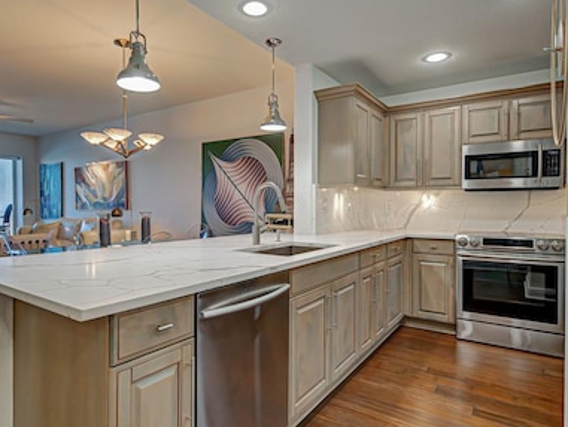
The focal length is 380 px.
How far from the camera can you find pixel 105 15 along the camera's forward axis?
311 centimetres

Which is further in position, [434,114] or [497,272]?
[434,114]

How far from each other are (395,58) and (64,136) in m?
7.15

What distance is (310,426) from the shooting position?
1.99m

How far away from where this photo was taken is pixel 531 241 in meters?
2.99

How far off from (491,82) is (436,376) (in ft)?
9.50

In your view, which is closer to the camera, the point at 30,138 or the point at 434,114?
the point at 434,114

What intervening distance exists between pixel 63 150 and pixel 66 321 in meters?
8.01

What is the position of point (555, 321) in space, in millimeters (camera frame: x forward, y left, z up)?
(2928, -2030, -819)

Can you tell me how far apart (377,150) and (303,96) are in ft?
3.11

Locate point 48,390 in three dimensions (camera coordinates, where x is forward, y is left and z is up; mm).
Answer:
(1194, 776, -580)

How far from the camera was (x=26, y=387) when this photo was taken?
128cm

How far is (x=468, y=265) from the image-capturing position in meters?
3.25

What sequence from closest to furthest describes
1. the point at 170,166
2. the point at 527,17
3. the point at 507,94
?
the point at 527,17 < the point at 507,94 < the point at 170,166

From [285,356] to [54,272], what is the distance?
3.52 ft

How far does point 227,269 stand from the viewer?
1570 mm

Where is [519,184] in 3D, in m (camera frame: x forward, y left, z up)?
(3.36, -2.00, 0.24)

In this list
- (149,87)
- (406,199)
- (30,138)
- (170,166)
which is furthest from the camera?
(30,138)

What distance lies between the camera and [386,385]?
2.43 meters

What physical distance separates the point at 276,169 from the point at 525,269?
2.96 m

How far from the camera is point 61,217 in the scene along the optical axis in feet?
25.8

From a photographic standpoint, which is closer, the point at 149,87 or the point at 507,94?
the point at 149,87

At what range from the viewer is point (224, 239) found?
9.48 feet
